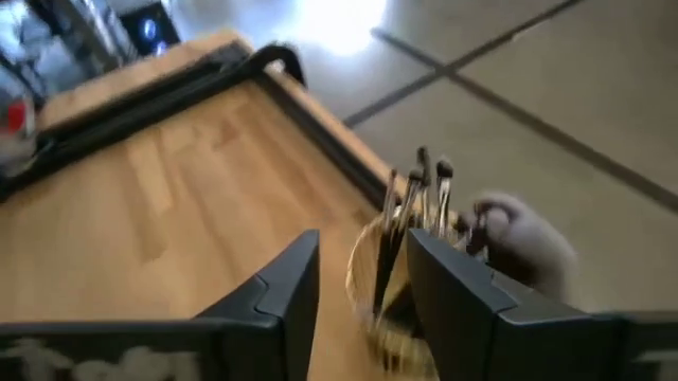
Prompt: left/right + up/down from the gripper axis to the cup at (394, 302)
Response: 1.9 cm right and 6.2 cm down

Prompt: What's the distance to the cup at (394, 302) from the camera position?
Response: approximately 17.8 cm

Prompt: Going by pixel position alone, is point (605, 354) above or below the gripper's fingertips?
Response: below

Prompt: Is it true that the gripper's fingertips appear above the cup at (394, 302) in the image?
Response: yes

